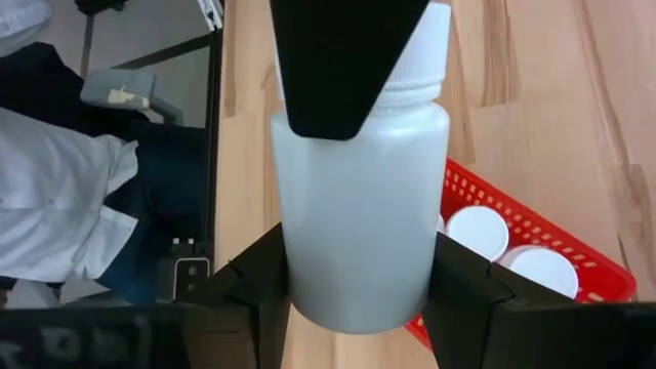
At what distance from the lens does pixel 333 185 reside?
67 millimetres

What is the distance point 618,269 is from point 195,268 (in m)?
0.339

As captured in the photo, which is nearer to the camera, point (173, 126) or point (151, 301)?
point (151, 301)

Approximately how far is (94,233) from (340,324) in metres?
0.894

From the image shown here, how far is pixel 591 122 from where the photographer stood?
25.8 cm

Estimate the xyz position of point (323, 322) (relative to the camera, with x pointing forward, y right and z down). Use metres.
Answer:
(0.082, -0.001, 0.034)

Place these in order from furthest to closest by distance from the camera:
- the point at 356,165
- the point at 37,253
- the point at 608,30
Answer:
1. the point at 37,253
2. the point at 608,30
3. the point at 356,165

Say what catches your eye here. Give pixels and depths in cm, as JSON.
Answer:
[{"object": "white pill bottle", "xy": [359, 195], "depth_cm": 6.7}]

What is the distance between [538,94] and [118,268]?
0.855 metres

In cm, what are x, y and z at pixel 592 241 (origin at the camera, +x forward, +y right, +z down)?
(24.4, 19.7, 4.3)

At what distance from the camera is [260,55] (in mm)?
398

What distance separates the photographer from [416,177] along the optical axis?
0.068 meters

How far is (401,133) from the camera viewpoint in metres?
0.063

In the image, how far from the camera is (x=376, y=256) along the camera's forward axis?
2.85 inches

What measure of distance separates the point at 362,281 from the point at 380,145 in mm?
32

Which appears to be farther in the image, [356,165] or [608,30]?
[608,30]

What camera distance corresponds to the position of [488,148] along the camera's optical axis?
0.284m

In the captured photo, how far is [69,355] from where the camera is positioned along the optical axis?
3.7 centimetres
